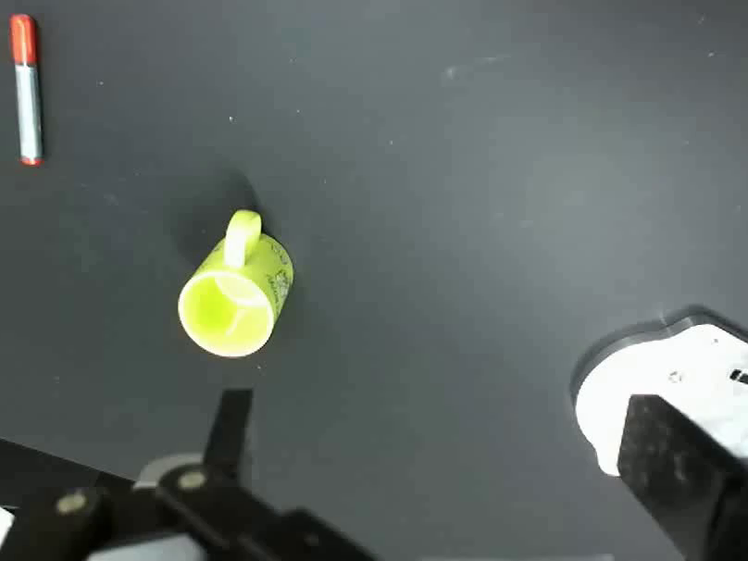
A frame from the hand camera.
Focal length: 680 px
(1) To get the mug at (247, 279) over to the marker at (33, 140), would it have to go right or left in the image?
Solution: Left.
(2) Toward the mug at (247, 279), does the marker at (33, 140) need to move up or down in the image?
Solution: Down.
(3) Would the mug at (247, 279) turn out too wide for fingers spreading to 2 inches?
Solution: Yep.
